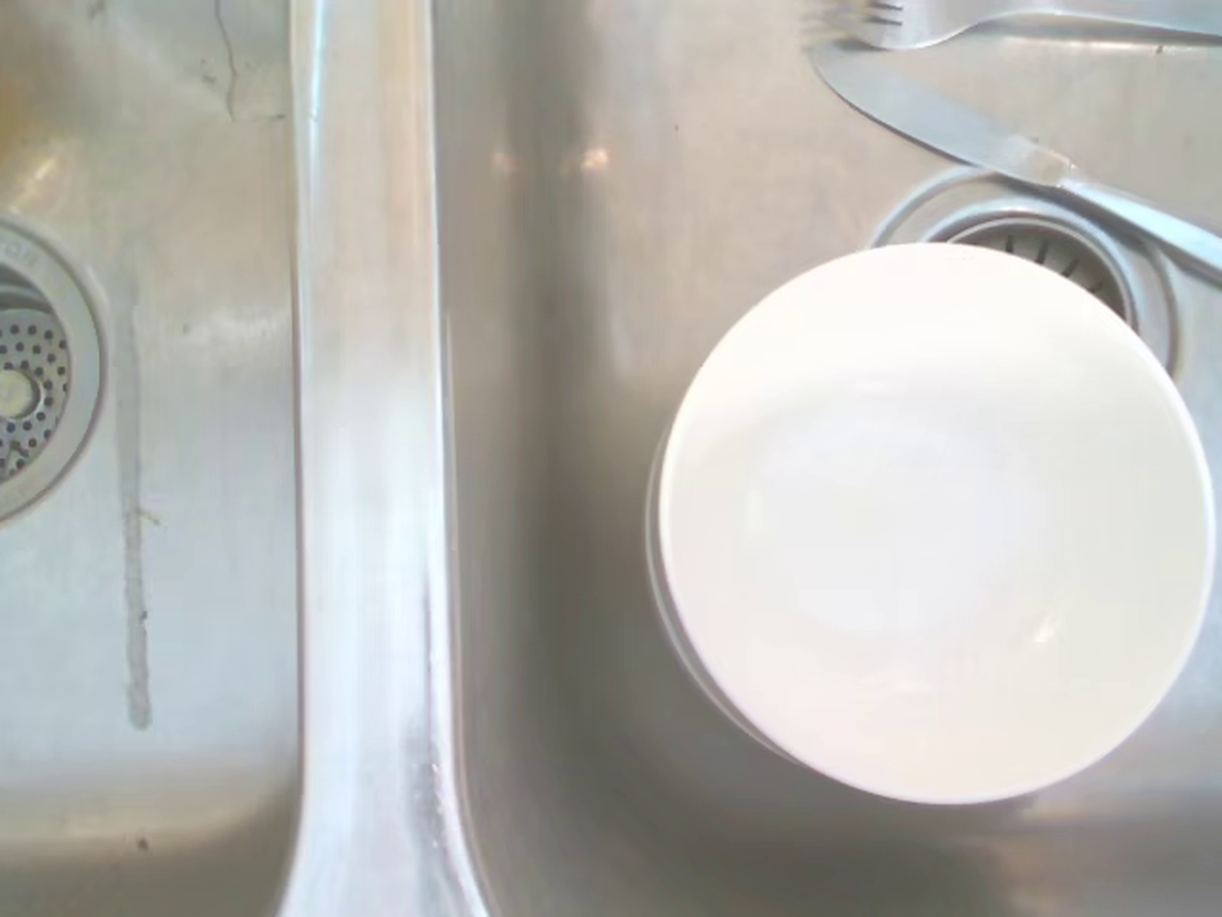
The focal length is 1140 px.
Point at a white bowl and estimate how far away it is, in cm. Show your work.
Position in the image: (936, 495)
Edges: (935, 245), (935, 801)
Span in the image = 801 - 245 = 556 px
Actual span ≈ 15.9 cm
Distance = focal length · actual span / span in the image = 1140 · 15.9 / 556 = 32.6 cm
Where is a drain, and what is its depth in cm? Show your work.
Position in the image: (48, 333)
Edges: (50, 249), (50, 486)
Span in the image = 486 - 249 = 237 px
Actual span ≈ 9.3 cm
Distance = focal length · actual span / span in the image = 1140 · 9.3 / 237 = 44.7 cm
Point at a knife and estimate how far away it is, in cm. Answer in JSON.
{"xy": [875, 90], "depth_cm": 45.6}
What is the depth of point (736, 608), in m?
0.338
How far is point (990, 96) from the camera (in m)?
0.456
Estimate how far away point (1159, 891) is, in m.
0.436
